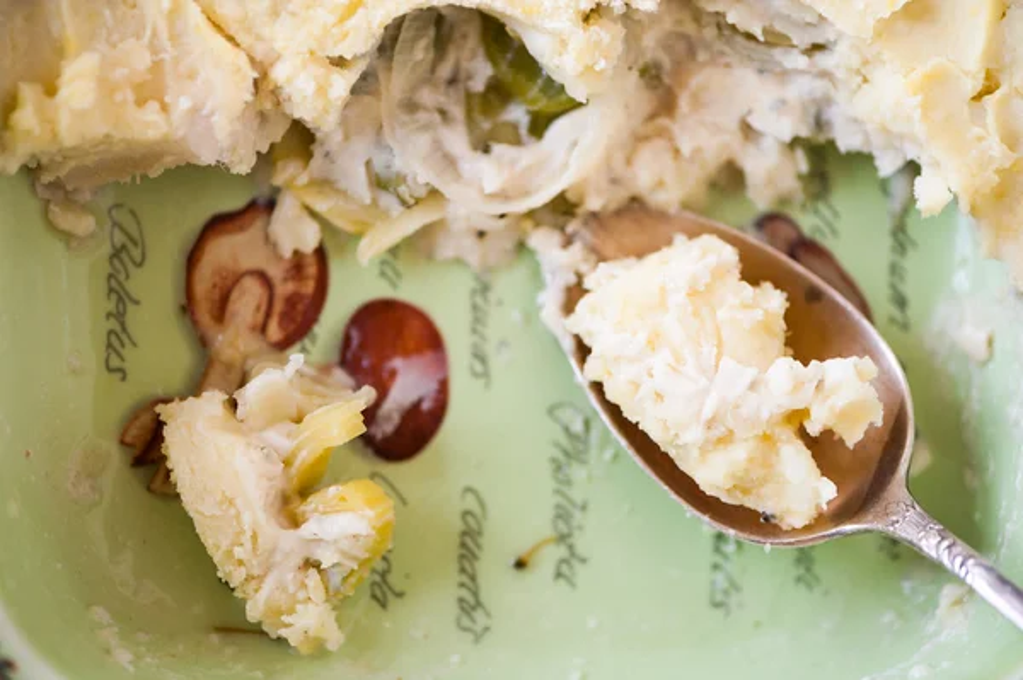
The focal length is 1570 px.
the green vegetable piece @ (522, 72) distance from lens (centimetres): 25.3
point (362, 101) distance from lens (centimetres): 25.0
point (988, 350) distance from lens (centimetres): 25.5
point (229, 302) distance from lens (centimetres): 25.5
point (369, 288) distance from lens (centimetres): 26.0
point-to-point distance the green vegetable piece @ (522, 72)–point (362, 101) (centimetres): 2.6
